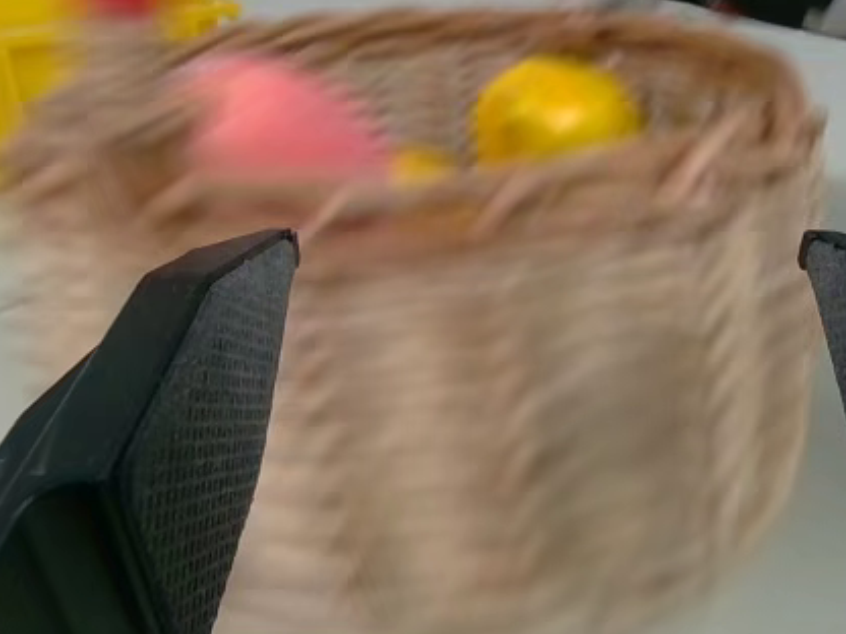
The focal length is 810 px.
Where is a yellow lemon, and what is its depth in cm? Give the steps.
Position in the image: (552, 106)
Edge pixels: (472, 124), (626, 87)
Size in pixels = sqrt((626 - 472)**2 + (124 - 87)**2) = 158 px
Real size ~ 4.5 cm
Depth = focal length * real size / size in pixels = 810 * 4.5 / 158 = 23.1 cm
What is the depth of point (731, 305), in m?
0.15
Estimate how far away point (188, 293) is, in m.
0.08
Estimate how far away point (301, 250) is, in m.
0.12
